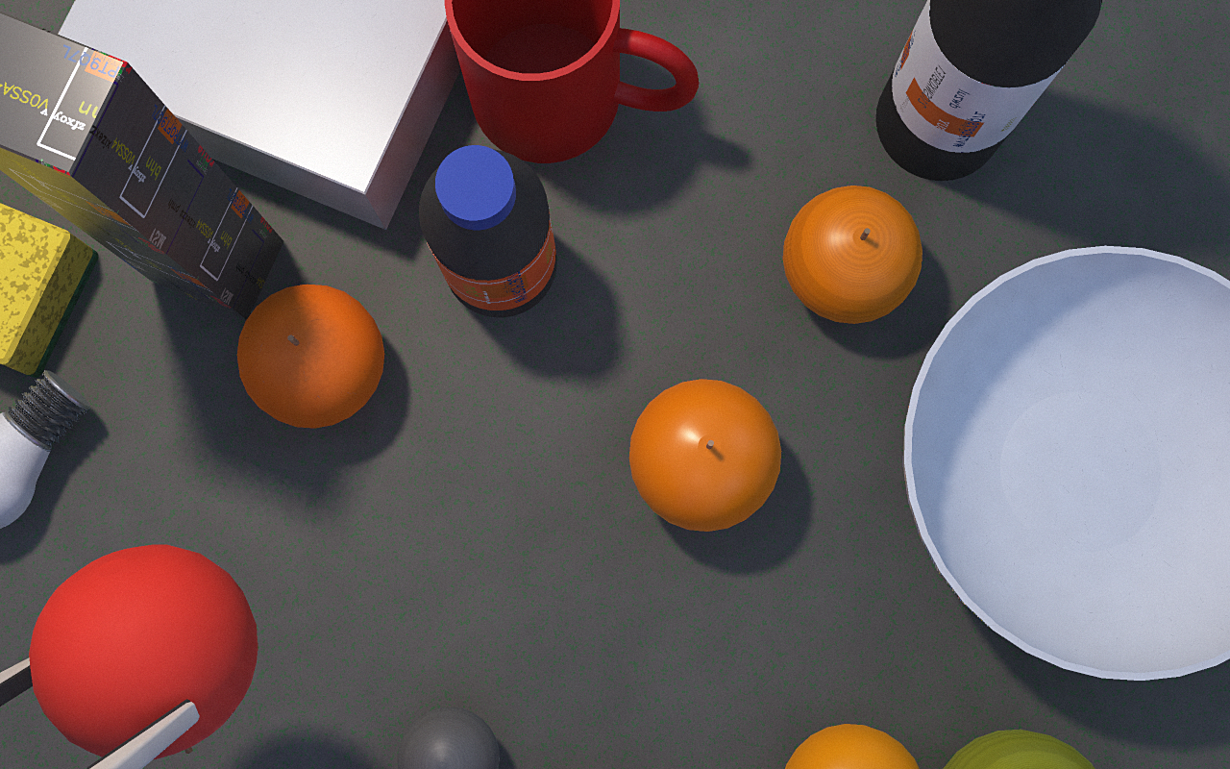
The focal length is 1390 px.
Input: Identify whichever of the bowl at (1084,460) and the bottle at (489,231) lies farther from the camera.
A) the bottle
B) the bowl
Output: B
Input: Can you estimate how far the mug at (567,94) is from the spot at (1094,621)?
A) 4.2 cm
B) 16.2 cm
C) 8.2 cm
D) 31.9 cm
Output: D
Input: What's the depth to the box at (126,169)?
A) 46.9 cm
B) 194.6 cm
C) 95.5 cm
D) 23.0 cm
Output: A
Input: How far into the scene is the spot at (761,356), counting from the camera?
A) 63.9 cm
B) 233.7 cm
C) 33.4 cm
D) 122.2 cm
Output: A
Input: So how far is the spot at (1120,453) from the box at (126,169)?
A) 11.0 cm
B) 43.6 cm
C) 21.9 cm
D) 5.6 cm
Output: B
Input: How far from the bottle at (489,231) is the bowl at (1084,460)?
A) 28.9 cm
B) 9.1 cm
C) 19.7 cm
D) 13.4 cm
Output: A
